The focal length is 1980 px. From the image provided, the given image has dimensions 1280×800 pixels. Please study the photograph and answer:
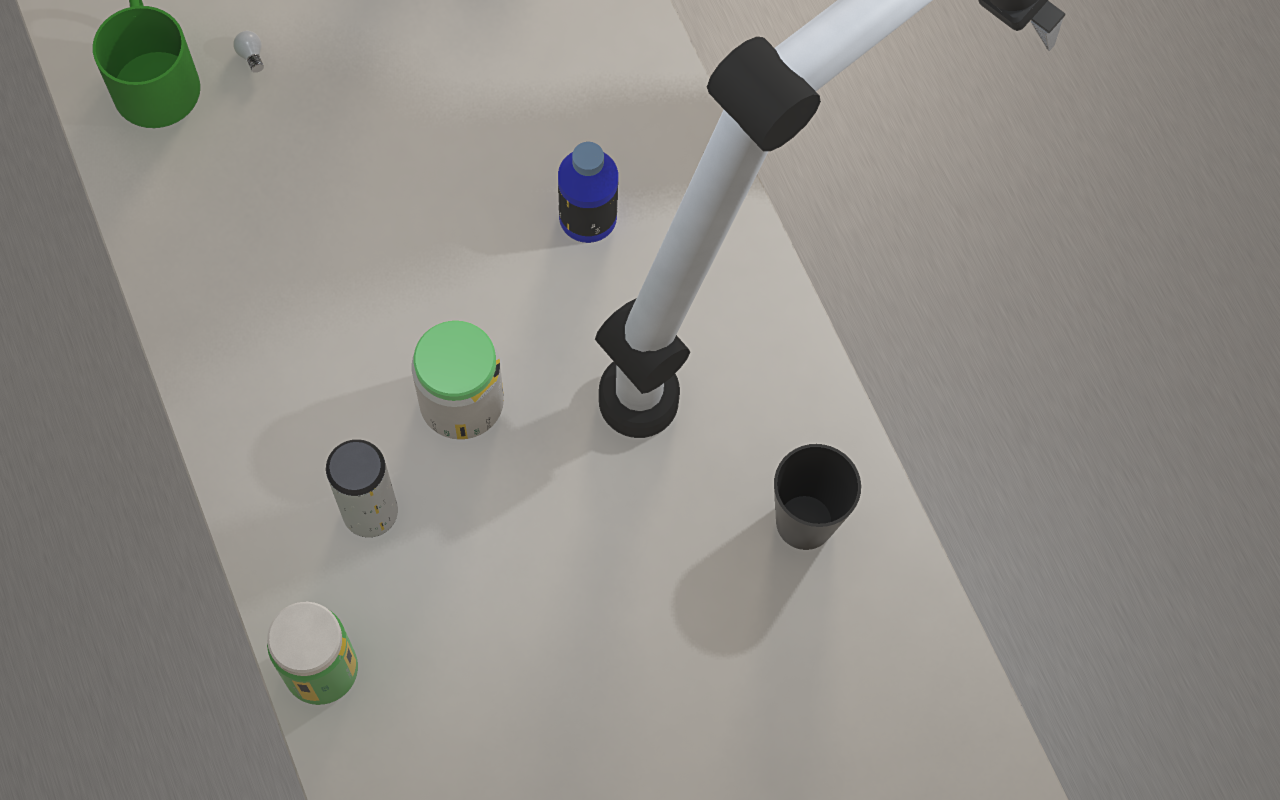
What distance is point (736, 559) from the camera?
1873mm

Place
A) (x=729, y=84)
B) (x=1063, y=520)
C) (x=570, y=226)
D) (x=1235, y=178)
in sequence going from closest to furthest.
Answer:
1. (x=729, y=84)
2. (x=570, y=226)
3. (x=1063, y=520)
4. (x=1235, y=178)

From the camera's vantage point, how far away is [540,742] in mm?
1806

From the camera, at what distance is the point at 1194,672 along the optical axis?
2.779 metres

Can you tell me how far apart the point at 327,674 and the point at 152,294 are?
1.528 ft

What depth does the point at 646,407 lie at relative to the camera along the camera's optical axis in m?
1.882

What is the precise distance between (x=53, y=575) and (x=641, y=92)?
124.4cm

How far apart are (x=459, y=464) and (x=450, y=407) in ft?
0.311

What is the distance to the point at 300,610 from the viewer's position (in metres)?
1.719

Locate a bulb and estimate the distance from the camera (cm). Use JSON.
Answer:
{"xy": [249, 49], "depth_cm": 203.1}

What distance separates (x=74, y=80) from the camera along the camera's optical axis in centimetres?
204.0

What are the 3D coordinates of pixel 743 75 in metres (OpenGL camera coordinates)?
(0.078, 0.243, -1.484)

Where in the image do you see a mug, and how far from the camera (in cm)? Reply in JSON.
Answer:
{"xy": [146, 66], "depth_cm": 204.3}

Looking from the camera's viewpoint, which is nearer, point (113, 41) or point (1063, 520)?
point (113, 41)

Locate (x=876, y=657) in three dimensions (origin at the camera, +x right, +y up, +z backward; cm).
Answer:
(22.0, -24.0, -184.3)

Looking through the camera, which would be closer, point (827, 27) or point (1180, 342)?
point (827, 27)

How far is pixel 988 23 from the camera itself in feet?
10.340

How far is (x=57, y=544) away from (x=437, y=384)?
120.5 centimetres

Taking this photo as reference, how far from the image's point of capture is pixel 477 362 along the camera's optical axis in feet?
5.958
